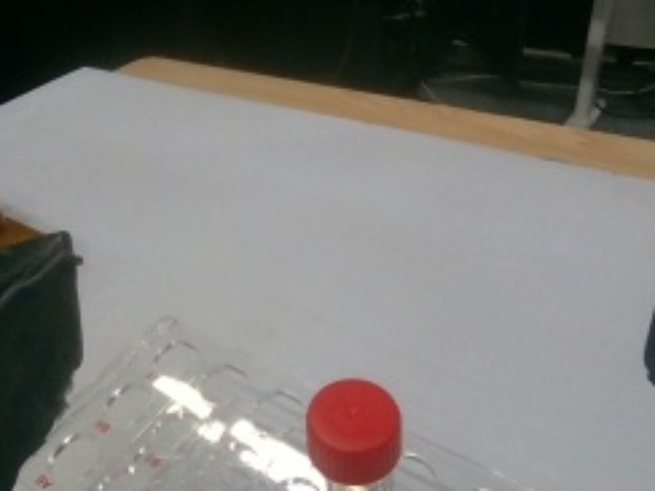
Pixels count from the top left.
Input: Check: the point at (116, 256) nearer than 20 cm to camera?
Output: no
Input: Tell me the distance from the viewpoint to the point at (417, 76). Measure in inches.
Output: 79.7 in
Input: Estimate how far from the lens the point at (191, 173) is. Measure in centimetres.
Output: 47.0 cm
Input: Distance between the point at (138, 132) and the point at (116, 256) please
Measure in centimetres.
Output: 18.9 cm
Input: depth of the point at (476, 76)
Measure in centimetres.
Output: 206.7 cm
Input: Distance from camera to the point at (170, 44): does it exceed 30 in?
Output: yes
